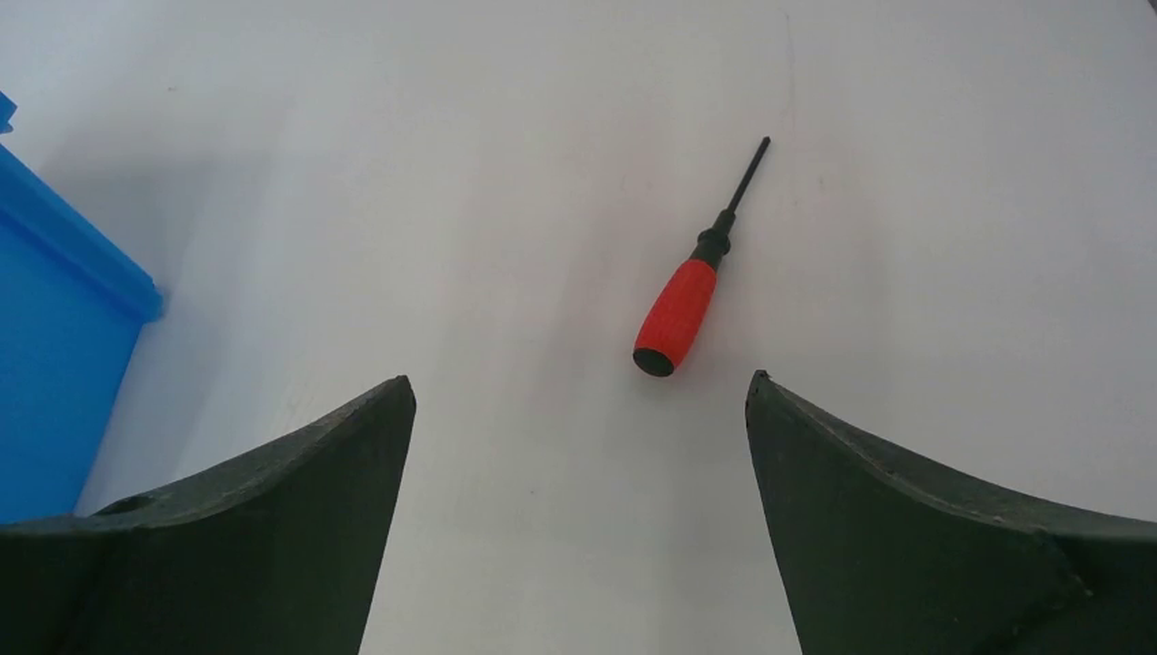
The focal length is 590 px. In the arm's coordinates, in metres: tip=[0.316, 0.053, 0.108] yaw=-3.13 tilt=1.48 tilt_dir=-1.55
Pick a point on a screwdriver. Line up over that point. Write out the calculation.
Screwdriver: pixel (678, 311)
Going straight down, the gripper lands at: (610, 506)
Error right in the picture ≈ 0.033 m
Error up in the picture ≈ 0.075 m
Picture right, in the arm's axes = (cos(yaw), sin(yaw)) = (cos(-3.13), sin(-3.13)) = (-1.000, -0.012)
Picture up, in the arm's axes = (-sin(yaw), cos(yaw)) = (0.012, -1.000)
Move = error right × picture right + error up × picture up = 0.033 × (-1.000, -0.012) + 0.075 × (0.012, -1.000) = (-0.032, -0.075) m
New position = tip + move = (0.316, 0.053) + (-0.032, -0.075) = (0.284, -0.022) m
Distance to move = √((-0.032)² + (-0.075)²) = 0.082 m
Lined up to begin with (within 0.02 m)? 0.082 ≥ 0.02, so no
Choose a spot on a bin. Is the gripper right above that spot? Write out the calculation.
Bin: pixel (55, 328)
Going straight down, the gripper lands at: (610, 506)
Error right in the picture ≈ -0.235 m
Error up in the picture ≈ 0.070 m
Picture right, in the arm's axes = (cos(yaw), sin(yaw)) = (cos(-3.13), sin(-3.13)) = (-1.000, -0.012)
Picture up, in the arm's axes = (-sin(yaw), cos(yaw)) = (0.012, -1.000)
Move = error right × picture right + error up × picture up = -0.235 × (-1.000, -0.012) + 0.070 × (0.012, -1.000) = (0.236, -0.067) m
New position = tip + move = (0.316, 0.053) + (0.236, -0.067) = (0.552, -0.014) m
Distance to move = √(0.236² + (-0.067)²) = 0.245 m
Lined up (within 0.02 m)? 0.245 ≥ 0.02, so no
